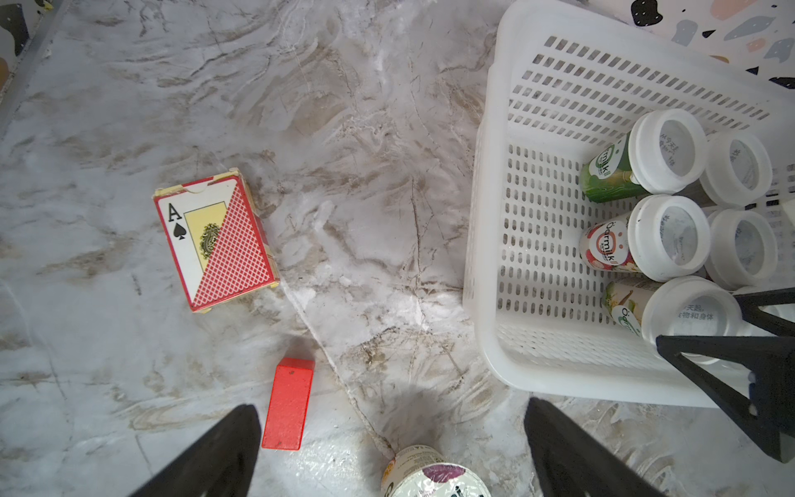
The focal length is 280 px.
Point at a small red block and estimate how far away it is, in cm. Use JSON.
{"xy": [291, 390], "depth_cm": 21.2}
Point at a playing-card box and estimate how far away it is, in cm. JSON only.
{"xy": [222, 254], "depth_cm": 22.0}
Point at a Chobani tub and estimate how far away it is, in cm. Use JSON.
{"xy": [417, 475], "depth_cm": 19.9}
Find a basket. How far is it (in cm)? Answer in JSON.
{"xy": [581, 71], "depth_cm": 23.7}
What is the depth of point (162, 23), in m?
0.247
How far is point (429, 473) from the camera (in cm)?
20.1
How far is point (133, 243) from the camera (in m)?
0.226
